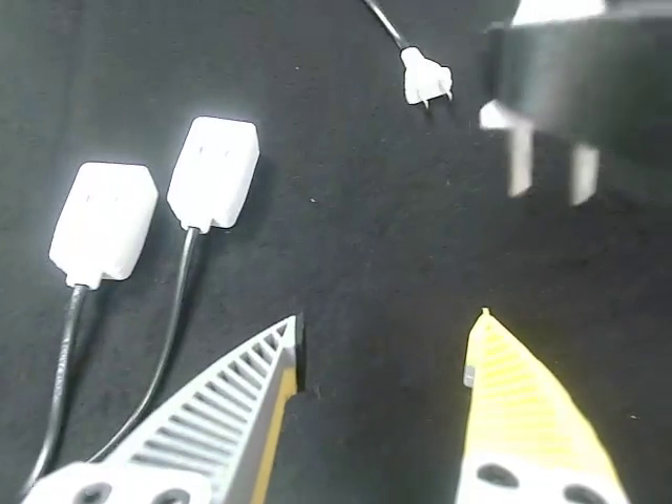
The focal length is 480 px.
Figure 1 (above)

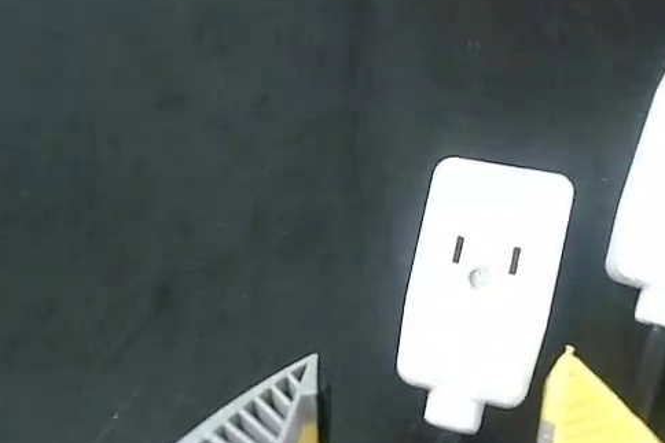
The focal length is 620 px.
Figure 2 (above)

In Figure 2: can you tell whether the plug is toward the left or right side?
right

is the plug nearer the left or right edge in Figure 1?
left

